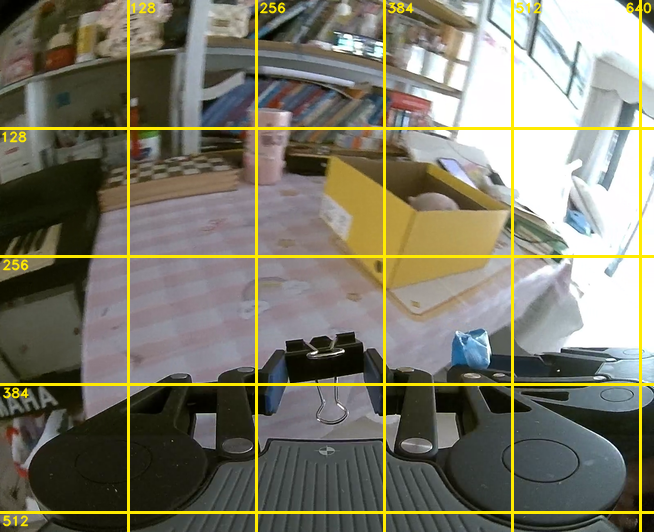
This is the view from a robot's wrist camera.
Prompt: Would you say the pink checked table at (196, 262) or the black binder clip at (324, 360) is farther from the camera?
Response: The pink checked table

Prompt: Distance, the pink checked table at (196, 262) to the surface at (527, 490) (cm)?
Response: 41.6 cm

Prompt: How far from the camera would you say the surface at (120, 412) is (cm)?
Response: 6.3 cm

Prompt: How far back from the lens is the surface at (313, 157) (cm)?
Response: 69.7 cm

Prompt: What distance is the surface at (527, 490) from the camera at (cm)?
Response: 3.9 cm

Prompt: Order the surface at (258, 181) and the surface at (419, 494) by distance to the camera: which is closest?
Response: The surface at (419, 494)

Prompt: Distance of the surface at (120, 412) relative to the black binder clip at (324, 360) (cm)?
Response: 9.5 cm

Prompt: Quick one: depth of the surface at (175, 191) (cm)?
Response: 51.6 cm

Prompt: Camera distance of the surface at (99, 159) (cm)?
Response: 51.3 cm

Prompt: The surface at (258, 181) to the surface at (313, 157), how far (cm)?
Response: 16.0 cm

